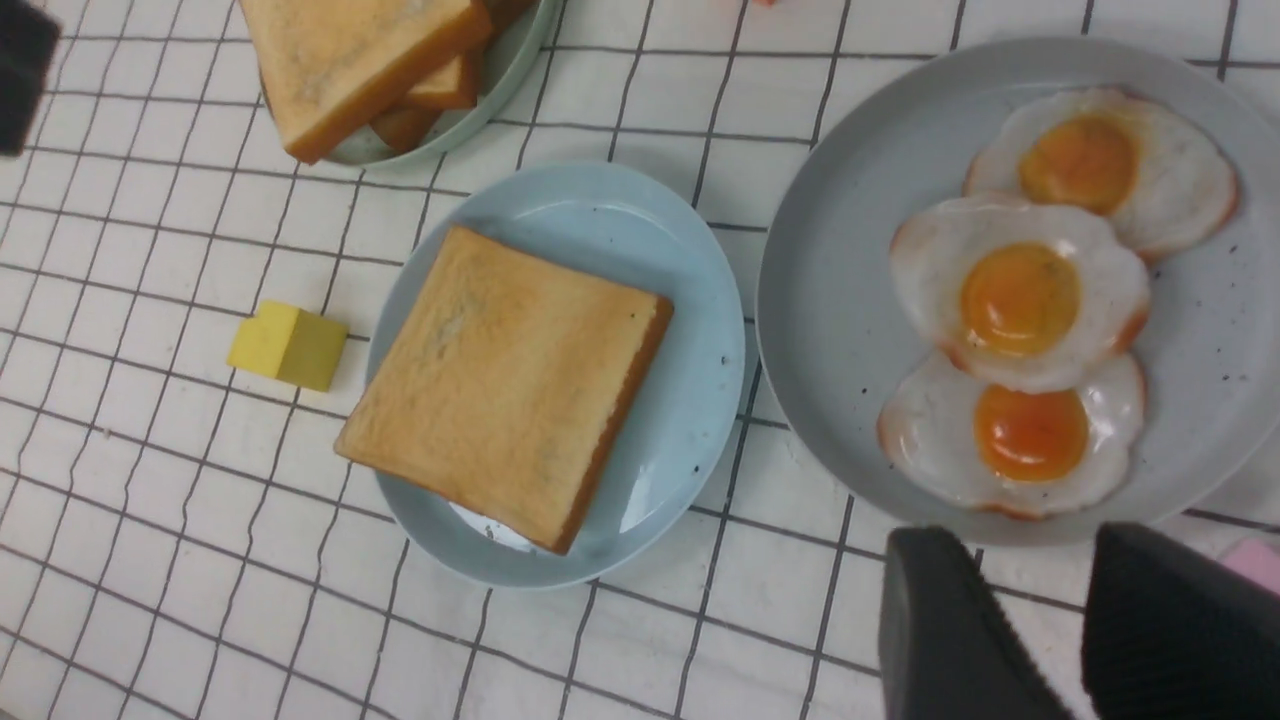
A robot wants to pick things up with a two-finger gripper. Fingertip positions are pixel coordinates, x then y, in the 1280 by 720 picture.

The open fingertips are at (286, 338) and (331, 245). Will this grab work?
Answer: No

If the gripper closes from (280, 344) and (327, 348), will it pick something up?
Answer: No

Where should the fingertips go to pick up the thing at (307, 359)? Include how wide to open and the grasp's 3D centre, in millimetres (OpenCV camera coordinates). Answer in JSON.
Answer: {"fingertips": [[284, 413], [324, 289]], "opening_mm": 67, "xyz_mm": [-185, -13, 474]}

